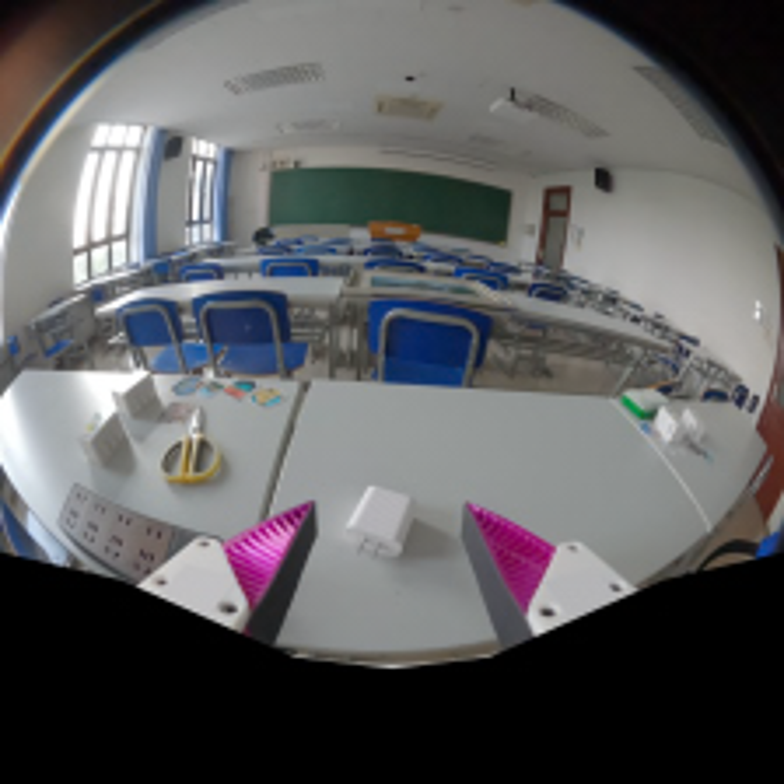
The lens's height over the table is 0.244 m.
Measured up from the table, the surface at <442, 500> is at 0.000 m.
